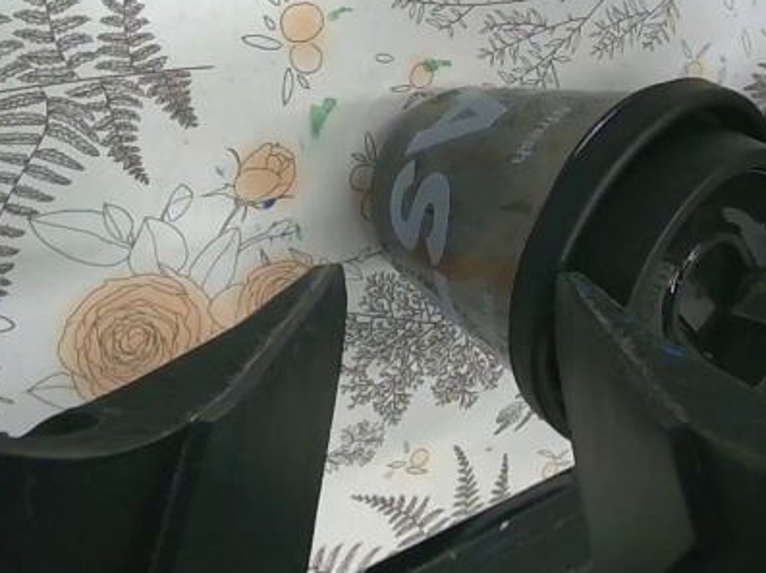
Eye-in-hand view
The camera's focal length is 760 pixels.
Is the cup at pixel (479, 191) less than 19 mm from the gripper's fingertips? Yes or no?
Answer: No
